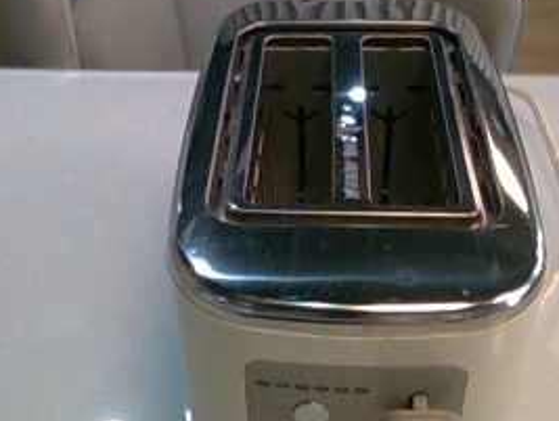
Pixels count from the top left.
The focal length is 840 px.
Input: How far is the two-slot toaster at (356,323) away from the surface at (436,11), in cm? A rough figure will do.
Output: 23
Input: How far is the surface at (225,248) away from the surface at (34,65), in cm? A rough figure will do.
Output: 58
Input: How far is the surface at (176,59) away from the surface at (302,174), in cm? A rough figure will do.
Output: 51
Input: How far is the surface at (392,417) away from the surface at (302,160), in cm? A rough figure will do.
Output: 17
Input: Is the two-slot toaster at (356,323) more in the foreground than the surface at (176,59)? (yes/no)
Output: yes
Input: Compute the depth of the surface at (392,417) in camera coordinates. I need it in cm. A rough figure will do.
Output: 33
